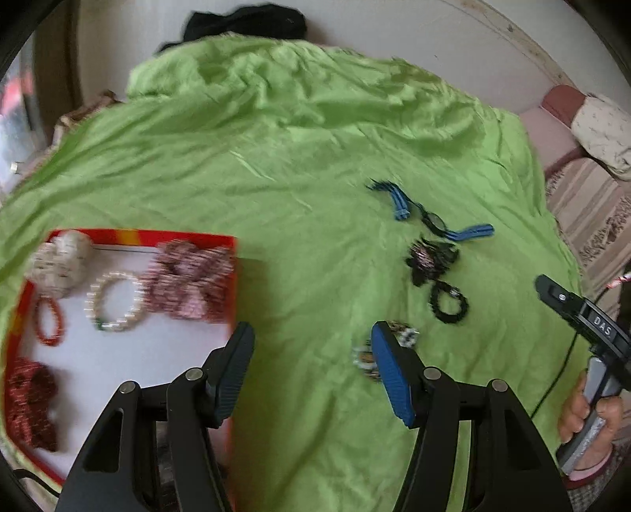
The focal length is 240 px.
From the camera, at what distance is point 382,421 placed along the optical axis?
169 millimetres

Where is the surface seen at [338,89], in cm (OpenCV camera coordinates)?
(4.9, -34.0, 38.3)

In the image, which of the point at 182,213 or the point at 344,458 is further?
the point at 182,213

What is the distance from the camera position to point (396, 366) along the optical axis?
8.1 cm

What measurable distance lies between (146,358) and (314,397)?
0.467 feet

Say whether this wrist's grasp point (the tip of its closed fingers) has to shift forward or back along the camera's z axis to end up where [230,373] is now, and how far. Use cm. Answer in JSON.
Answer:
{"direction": "back", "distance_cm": 5.2}

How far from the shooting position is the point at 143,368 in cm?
14.7

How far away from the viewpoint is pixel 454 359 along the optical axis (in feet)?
0.702

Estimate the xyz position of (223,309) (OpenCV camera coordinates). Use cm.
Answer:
(-7.2, 3.7, 18.3)

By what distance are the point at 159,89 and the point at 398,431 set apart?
737mm

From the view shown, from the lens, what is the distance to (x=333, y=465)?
0.456 ft

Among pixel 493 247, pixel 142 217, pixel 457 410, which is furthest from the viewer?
pixel 493 247

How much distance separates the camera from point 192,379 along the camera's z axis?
7.0cm

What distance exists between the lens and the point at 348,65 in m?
0.365

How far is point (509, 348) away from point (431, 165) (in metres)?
0.372

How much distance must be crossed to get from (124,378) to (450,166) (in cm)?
61.7

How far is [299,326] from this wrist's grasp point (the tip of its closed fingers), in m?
0.081

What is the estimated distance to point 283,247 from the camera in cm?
25.4

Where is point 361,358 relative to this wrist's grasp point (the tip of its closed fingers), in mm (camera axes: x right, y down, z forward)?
(43, 50, 71)

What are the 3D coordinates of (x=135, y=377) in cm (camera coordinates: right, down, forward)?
(-14.5, 9.3, 14.0)

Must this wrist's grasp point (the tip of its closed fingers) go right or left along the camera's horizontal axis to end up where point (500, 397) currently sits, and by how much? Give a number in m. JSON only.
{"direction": "right", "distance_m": 0.063}

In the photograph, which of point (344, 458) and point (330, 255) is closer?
point (344, 458)

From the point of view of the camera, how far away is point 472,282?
0.933 feet

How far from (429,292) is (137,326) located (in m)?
0.307

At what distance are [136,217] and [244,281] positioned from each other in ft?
0.553

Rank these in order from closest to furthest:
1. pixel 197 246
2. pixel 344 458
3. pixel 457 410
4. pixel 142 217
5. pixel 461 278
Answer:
pixel 457 410
pixel 344 458
pixel 197 246
pixel 142 217
pixel 461 278

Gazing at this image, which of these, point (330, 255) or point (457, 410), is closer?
point (457, 410)
